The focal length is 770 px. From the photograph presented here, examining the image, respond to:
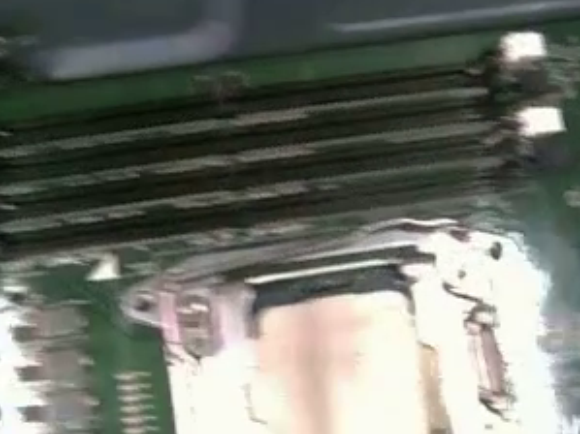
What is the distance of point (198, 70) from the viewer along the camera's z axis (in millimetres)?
215

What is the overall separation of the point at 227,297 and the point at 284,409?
1.25 inches

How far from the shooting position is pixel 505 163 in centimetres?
20.9

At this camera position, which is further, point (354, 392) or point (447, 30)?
point (447, 30)

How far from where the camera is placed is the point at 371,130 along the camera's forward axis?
21.3 centimetres

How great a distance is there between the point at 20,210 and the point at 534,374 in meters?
0.14

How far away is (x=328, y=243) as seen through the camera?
204 mm

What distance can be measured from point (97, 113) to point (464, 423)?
4.97 inches

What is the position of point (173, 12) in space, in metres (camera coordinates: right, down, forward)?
(-0.029, -0.051, 0.195)

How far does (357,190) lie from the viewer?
0.687 feet

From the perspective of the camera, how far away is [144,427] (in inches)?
7.56

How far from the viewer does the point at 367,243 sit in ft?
0.67

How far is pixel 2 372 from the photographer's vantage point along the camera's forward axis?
192 mm

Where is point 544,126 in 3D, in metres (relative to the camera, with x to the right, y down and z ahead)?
(0.065, -0.023, 0.200)
